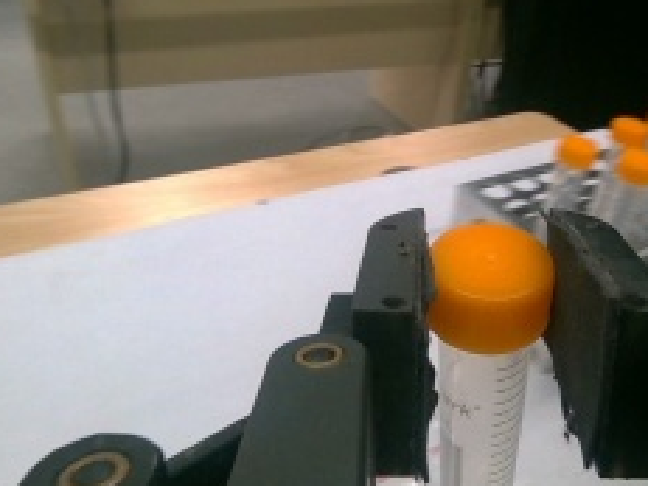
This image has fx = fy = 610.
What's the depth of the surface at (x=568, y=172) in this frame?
30.3 centimeters
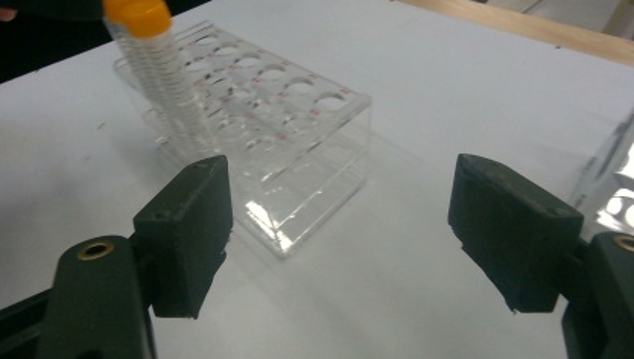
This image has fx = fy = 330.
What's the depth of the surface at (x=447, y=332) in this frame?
16.6 centimeters
